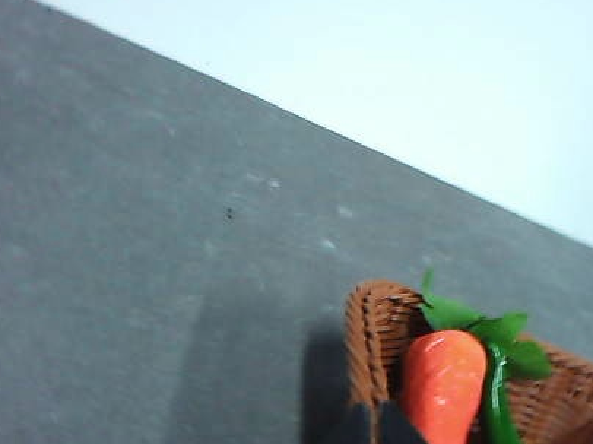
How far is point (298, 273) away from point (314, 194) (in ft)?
0.467

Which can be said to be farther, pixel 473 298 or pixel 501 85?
pixel 501 85

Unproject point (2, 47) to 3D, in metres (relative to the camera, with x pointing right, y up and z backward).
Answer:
(-0.227, 0.135, -0.563)

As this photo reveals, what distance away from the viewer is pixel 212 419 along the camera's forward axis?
310 millimetres

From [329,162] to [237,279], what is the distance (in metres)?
0.278

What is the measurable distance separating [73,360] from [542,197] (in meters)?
0.632

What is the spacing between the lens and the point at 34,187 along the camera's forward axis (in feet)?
1.355

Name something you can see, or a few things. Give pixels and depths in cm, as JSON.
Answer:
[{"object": "basket", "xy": [367, 333], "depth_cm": 29.8}]

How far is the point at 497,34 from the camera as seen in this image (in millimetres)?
700

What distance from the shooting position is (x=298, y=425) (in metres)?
0.327

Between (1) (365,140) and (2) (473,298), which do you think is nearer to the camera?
(2) (473,298)

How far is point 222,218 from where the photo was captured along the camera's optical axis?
47.6cm

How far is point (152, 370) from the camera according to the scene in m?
0.322

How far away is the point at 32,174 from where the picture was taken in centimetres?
42.3

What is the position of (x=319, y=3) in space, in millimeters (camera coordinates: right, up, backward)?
(24, 222, -694)

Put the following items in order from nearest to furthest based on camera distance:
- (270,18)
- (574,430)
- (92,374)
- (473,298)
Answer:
1. (92,374)
2. (574,430)
3. (473,298)
4. (270,18)

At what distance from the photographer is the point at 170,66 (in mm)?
705

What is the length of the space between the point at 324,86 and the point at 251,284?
1.216 ft
